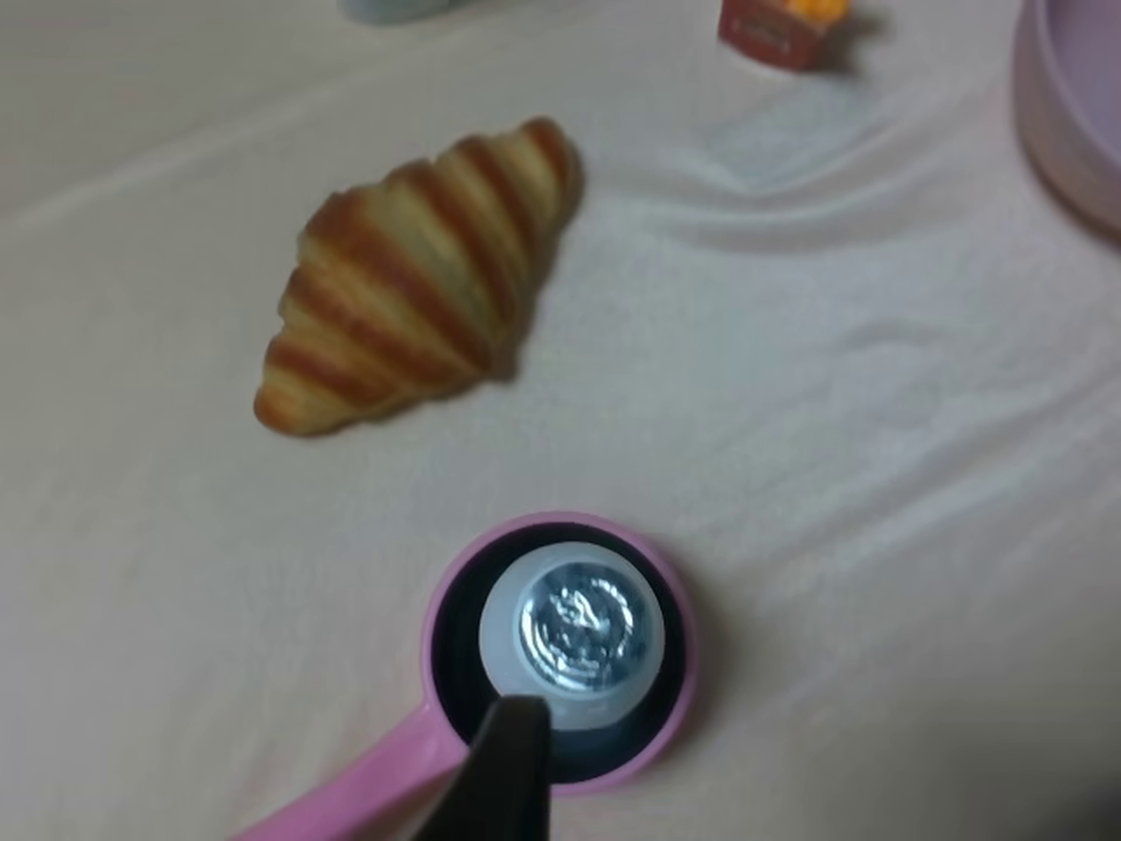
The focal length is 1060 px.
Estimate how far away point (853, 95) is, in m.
0.422
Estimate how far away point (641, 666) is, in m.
0.249
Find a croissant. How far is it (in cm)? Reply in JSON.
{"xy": [410, 284], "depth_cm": 34.6}
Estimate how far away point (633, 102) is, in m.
0.415
